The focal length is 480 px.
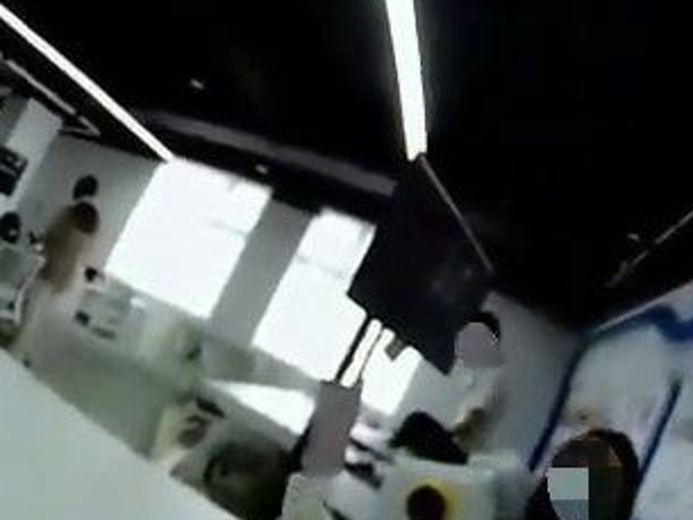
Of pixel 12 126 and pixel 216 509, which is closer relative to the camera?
pixel 216 509

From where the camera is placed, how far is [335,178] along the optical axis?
4316 millimetres

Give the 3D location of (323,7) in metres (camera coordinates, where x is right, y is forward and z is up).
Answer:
(-0.075, 2.420, 1.406)

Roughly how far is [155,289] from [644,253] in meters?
4.784

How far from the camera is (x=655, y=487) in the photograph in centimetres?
176.5

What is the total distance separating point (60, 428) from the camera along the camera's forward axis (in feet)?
2.693

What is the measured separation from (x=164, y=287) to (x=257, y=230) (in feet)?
3.969

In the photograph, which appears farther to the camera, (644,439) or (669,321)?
(669,321)

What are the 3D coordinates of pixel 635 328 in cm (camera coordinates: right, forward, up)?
(216.8, 309.9, -41.9)

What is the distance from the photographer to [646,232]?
9.767ft

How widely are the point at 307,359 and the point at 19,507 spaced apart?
427.0cm

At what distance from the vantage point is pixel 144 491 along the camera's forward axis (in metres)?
0.766

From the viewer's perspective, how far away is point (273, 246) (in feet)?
16.719

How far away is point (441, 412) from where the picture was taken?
4.164 meters

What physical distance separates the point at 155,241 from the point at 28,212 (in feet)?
6.844

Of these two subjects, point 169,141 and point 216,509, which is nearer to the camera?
point 216,509

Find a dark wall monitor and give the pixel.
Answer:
(421, 260)

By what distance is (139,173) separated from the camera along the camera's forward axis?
18.044ft
